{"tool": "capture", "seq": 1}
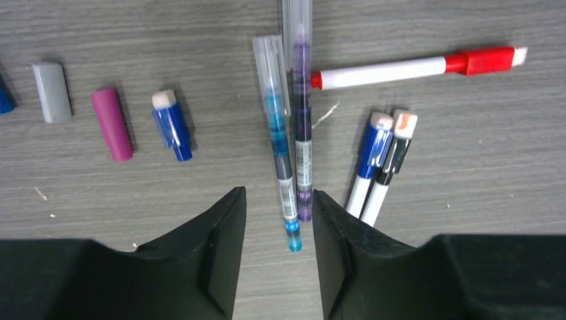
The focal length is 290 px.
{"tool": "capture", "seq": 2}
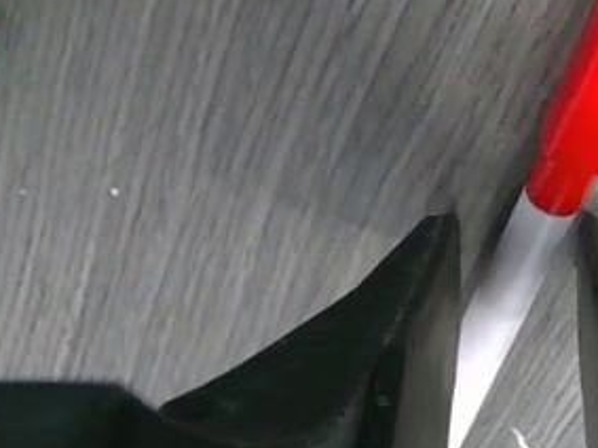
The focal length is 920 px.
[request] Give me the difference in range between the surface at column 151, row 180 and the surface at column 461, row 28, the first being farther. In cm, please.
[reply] 2.9 centimetres
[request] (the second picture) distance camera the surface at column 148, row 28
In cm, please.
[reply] 14.1 centimetres
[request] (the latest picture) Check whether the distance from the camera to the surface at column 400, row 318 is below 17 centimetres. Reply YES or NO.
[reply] YES
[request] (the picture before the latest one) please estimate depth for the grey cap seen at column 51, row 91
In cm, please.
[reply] 14.9 centimetres
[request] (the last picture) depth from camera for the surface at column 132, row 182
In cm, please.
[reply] 15.9 centimetres
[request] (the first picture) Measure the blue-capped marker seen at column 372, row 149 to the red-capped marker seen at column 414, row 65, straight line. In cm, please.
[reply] 5.0 centimetres
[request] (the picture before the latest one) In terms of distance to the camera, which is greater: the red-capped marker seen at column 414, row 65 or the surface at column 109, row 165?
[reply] the surface at column 109, row 165
